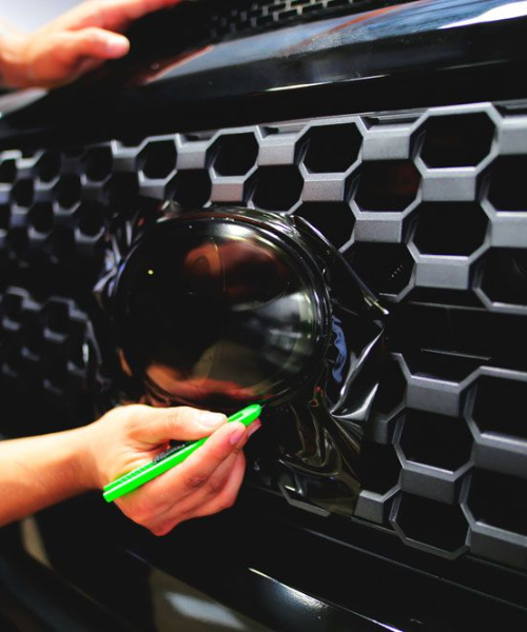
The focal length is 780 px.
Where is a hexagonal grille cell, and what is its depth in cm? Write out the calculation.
Position in the image: (456, 140)
Endpoints: (421, 151), (493, 130)
Size in the image = sqrt((493 - 421)^2 + (151 - 130)^2) = 75 px
Real size: about 5.8 cm
Depth = focal length * real size / size in the image = 780 * 5.8 / 75 = 60.3 cm
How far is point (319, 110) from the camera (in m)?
0.655
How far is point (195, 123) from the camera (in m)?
0.739
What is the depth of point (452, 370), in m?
0.605
